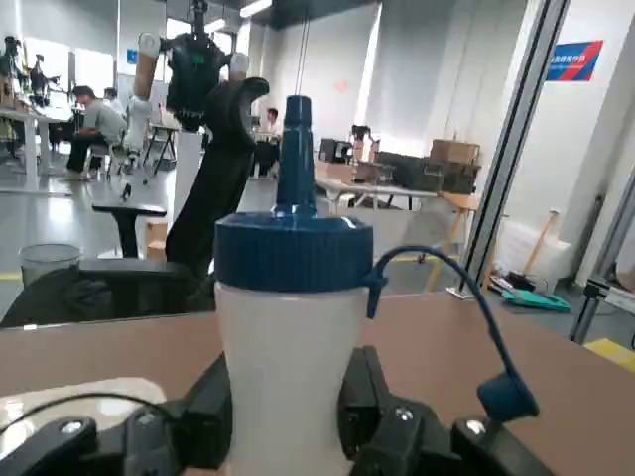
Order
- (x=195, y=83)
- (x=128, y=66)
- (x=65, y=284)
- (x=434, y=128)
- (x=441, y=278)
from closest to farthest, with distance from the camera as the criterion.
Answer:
1. (x=65, y=284)
2. (x=195, y=83)
3. (x=441, y=278)
4. (x=434, y=128)
5. (x=128, y=66)

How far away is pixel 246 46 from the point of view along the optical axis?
6.366 meters

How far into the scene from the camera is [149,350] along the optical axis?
1.573 feet

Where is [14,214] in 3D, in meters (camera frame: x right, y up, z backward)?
(-2.467, 0.222, -3.064)

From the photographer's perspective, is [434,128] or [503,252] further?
[434,128]

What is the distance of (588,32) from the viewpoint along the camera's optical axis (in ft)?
9.764

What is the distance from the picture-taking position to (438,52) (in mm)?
4687

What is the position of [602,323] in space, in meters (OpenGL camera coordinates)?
(2.091, -0.606, -2.818)

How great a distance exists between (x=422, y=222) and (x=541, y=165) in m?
1.281

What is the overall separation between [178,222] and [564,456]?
1.184 m

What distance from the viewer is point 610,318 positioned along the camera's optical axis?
2.927 meters

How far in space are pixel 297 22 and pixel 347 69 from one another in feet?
4.330

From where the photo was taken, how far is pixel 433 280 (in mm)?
3017

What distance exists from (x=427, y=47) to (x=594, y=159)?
2.607 metres

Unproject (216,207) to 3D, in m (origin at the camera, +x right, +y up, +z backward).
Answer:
(-0.281, 0.093, -1.041)

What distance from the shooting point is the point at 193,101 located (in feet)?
5.927

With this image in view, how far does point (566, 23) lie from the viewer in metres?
3.092

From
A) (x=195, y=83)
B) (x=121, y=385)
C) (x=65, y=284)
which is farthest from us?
(x=195, y=83)

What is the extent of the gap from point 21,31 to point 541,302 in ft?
23.614

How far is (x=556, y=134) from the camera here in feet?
10.538

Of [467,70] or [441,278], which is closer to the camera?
[441,278]

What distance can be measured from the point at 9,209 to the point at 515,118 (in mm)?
3782
